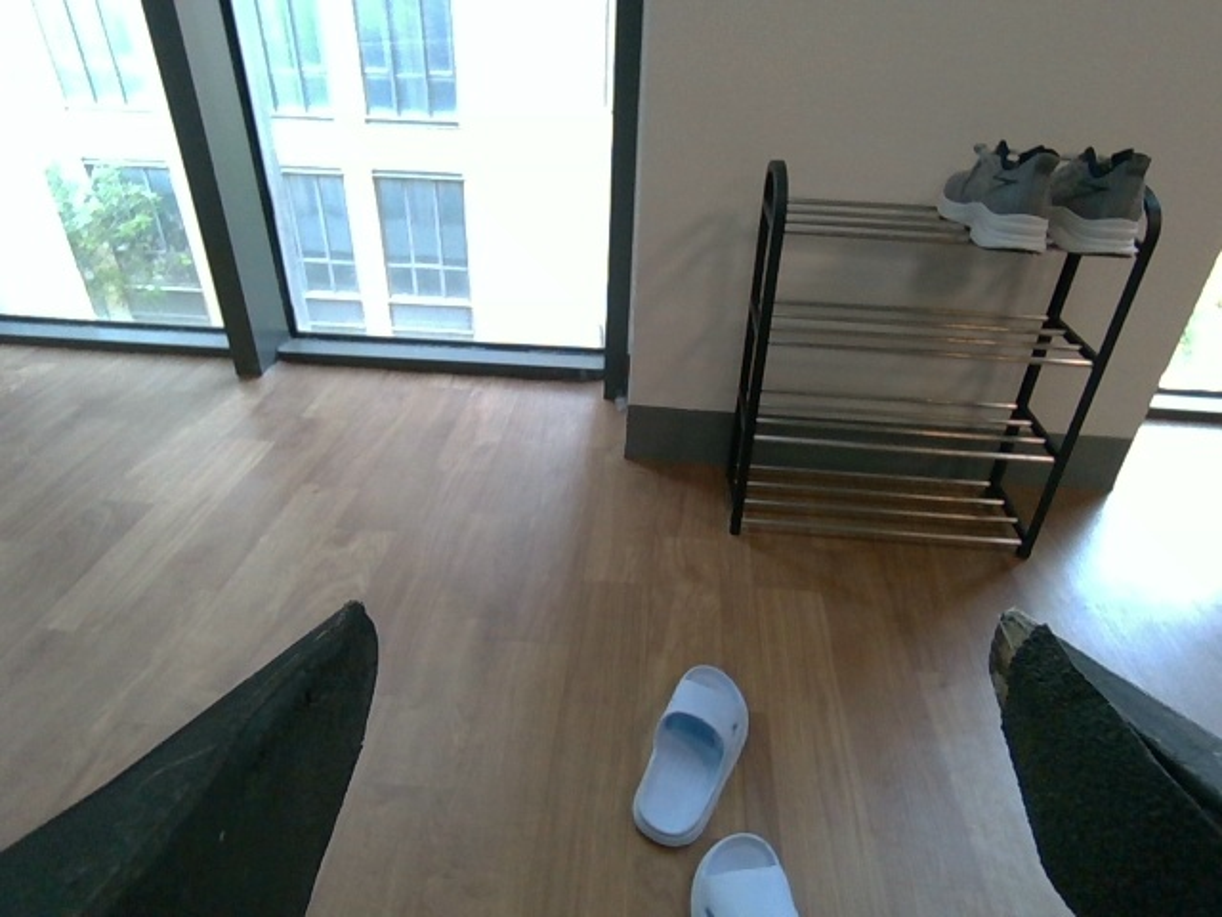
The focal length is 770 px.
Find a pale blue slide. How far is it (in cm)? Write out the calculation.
Position in the image: (701, 726)
Endpoints: (654, 740), (729, 775)
Size in pixels = √((729 − 654)² + (775 − 740)²) = 83 px
Actual size ≈ 7.9 cm
Depth = focal length × actual size ÷ size in pixels = 770 × 7.9 ÷ 83 = 73.3 cm
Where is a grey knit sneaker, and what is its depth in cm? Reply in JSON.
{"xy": [999, 199], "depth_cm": 86.6}
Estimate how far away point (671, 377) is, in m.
1.231
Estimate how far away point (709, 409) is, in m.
1.255
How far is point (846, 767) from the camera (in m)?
0.777
